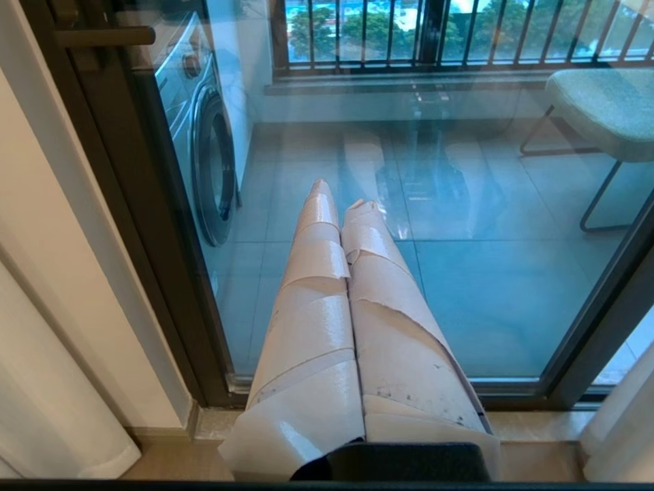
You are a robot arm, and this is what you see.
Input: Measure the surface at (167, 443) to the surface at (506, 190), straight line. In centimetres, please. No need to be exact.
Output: About 105 cm.
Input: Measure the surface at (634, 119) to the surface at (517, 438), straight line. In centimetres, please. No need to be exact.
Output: About 84 cm.
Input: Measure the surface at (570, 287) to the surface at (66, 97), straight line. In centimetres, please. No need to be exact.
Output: About 100 cm.
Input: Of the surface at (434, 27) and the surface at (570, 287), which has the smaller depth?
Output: The surface at (434, 27).
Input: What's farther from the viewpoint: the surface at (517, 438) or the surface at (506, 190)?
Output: The surface at (517, 438).
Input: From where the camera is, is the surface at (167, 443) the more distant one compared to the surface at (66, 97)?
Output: Yes.
